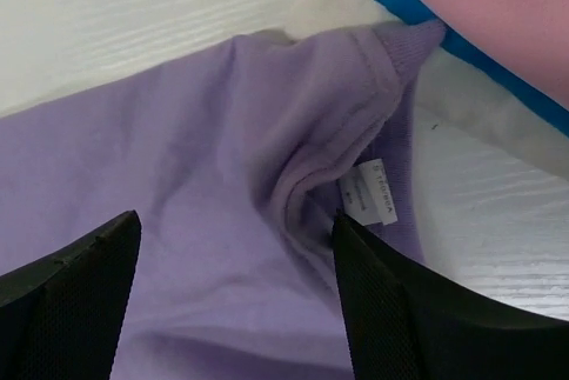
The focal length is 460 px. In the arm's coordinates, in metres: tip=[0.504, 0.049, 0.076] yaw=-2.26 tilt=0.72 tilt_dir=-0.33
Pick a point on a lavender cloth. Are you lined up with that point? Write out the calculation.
Lavender cloth: pixel (227, 142)
Where the gripper would land if lowered straight down: (249, 209)
Gap right in the picture ≈ -0.020 m
Gap up in the picture ≈ 0.018 m
Picture right, in the arm's axes = (cos(yaw), sin(yaw)) = (cos(-2.26), sin(-2.26)) = (-0.636, -0.772)
Picture up, in the arm's axes = (-sin(yaw), cos(yaw)) = (0.772, -0.636)
Move = gap right × picture right + gap up × picture up = -0.020 × (-0.636, -0.772) + 0.018 × (0.772, -0.636) = (0.027, 0.004) m
New position = tip + move = (0.504, 0.049) + (0.027, 0.004) = (0.531, 0.053) m
Distance to move = √(0.027² + 0.004²) = 0.027 m
Lined up (within 0.02 m)? 0.027 ≥ 0.02, so no
